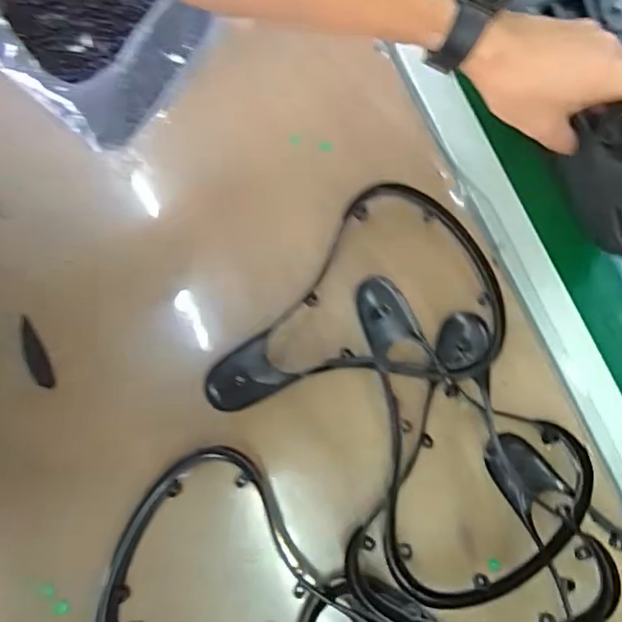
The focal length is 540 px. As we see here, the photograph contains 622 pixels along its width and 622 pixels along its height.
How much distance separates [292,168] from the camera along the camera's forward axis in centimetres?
49.5

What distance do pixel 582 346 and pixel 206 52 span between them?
43.0 cm

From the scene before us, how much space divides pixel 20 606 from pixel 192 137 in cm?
40.3

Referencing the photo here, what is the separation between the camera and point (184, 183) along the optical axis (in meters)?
0.497

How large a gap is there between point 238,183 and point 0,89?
8.91 inches

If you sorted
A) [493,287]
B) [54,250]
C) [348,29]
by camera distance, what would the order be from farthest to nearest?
[54,250], [493,287], [348,29]

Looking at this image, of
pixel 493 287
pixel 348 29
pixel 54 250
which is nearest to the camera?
pixel 348 29

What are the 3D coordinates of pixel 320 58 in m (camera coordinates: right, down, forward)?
(0.009, -0.237, 0.506)

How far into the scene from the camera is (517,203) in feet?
1.599

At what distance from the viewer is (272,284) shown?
0.491 m

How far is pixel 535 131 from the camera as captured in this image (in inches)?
15.55

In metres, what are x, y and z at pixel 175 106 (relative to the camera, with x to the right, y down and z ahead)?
(-0.123, -0.187, 0.496)

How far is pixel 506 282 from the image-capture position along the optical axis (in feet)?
1.596

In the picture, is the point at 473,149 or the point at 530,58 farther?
the point at 473,149

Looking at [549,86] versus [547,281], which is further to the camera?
[547,281]

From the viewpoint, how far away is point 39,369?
0.449 m

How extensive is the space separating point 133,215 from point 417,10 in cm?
29.6

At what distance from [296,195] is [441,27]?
19.4cm

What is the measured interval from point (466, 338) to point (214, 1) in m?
0.310

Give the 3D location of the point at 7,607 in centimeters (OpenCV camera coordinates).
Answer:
(-22.4, 21.9, 40.6)

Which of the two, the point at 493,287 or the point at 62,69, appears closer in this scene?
the point at 493,287

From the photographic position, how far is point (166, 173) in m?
0.494

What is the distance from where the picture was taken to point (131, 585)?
1.378 feet
